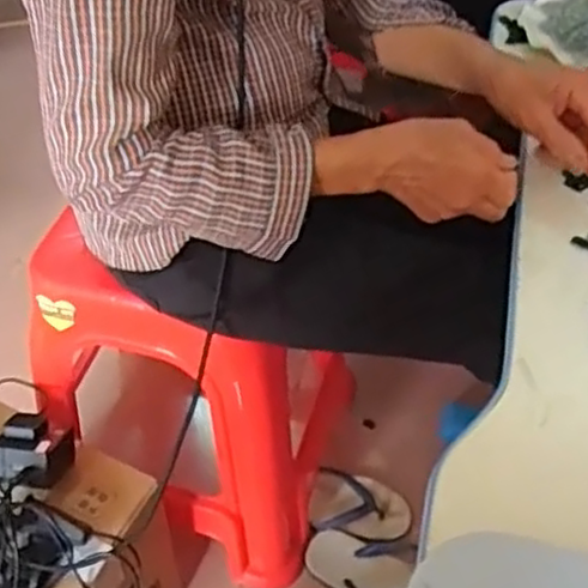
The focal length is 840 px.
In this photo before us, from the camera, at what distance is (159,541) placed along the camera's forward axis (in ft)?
3.583

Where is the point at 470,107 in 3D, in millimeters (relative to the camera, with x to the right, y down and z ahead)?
(191, -207, 934)

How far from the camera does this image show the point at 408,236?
0.760 metres

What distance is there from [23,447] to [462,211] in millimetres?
525

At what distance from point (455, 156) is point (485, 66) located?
0.122 metres

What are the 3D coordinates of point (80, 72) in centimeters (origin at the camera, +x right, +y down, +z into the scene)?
(-15.7, -16.3, 59.4)

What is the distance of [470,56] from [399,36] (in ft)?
0.269

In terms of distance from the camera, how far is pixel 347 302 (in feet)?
2.668

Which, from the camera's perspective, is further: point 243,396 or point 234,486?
point 234,486

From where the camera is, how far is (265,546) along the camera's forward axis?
1.148 m

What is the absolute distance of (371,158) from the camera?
67.3cm

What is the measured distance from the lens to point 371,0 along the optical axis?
83.9 cm

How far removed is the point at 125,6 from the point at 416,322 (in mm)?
423

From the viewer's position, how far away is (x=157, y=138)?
639 millimetres

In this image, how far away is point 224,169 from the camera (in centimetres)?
65.0

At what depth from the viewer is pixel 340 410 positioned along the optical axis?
4.376 ft

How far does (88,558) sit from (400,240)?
44.4 centimetres

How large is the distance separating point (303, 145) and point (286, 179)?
3.1cm

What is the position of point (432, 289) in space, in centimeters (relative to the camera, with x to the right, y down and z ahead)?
(12.9, -0.6, 80.7)
